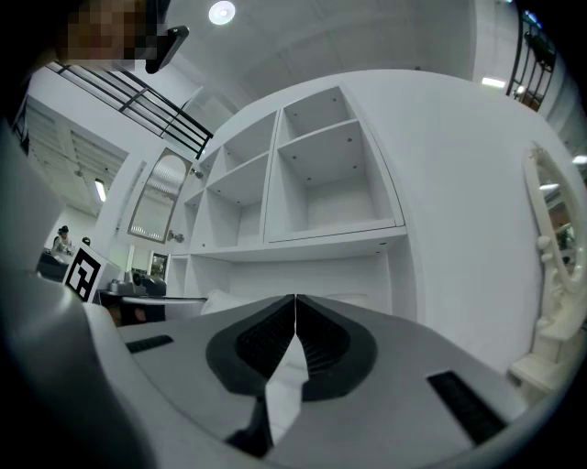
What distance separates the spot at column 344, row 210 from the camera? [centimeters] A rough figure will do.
51
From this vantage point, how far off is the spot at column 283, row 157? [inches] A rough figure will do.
17
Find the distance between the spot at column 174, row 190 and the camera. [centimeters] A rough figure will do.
68
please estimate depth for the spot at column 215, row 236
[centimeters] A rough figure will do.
63
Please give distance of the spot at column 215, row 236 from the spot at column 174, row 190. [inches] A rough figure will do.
18
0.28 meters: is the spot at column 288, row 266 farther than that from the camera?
yes
